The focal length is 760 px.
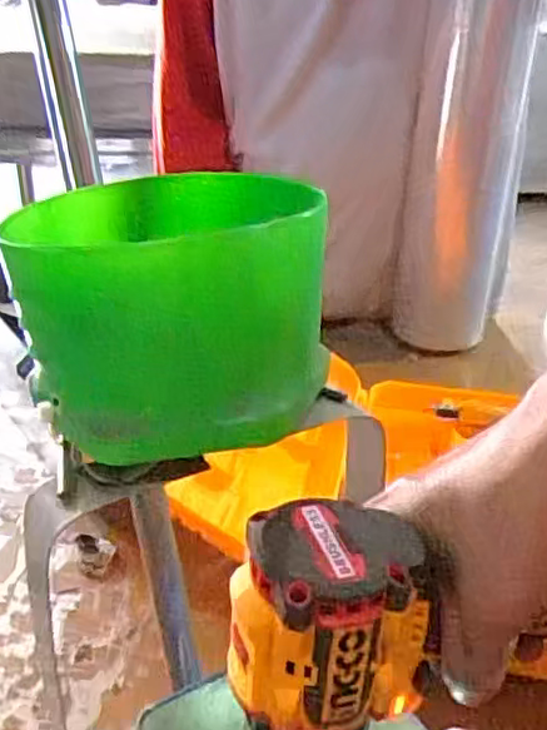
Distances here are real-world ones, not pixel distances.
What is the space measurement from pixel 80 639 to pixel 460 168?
684 millimetres

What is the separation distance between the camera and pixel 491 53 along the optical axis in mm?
853

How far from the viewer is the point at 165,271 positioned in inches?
9.74

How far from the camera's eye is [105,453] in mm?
265

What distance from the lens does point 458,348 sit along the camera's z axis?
3.411 ft

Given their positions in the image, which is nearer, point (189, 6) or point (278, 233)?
point (278, 233)

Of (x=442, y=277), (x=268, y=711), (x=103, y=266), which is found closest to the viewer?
(x=103, y=266)

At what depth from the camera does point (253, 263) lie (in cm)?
26.2

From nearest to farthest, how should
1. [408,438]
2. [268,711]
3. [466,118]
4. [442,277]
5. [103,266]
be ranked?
1. [103,266]
2. [268,711]
3. [408,438]
4. [466,118]
5. [442,277]

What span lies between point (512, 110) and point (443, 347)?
308 mm

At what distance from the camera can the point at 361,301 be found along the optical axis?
1022mm

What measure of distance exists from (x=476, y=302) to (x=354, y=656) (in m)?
0.810

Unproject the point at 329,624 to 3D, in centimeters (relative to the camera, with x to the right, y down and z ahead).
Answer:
(1.9, 8.8, 26.0)

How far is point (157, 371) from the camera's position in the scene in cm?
26.1

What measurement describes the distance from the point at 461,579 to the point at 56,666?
388 millimetres

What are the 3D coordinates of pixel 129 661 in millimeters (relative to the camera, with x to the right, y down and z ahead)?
(-110, 227, 576)

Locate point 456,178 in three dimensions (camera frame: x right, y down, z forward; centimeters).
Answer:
(22.2, -22.7, 94.7)

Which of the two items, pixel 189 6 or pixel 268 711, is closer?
pixel 268 711

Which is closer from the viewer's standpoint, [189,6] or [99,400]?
[99,400]

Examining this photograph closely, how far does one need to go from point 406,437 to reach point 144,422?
1.853 ft

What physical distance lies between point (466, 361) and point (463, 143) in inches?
10.52

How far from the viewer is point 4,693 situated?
0.545m

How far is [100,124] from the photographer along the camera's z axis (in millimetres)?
2396
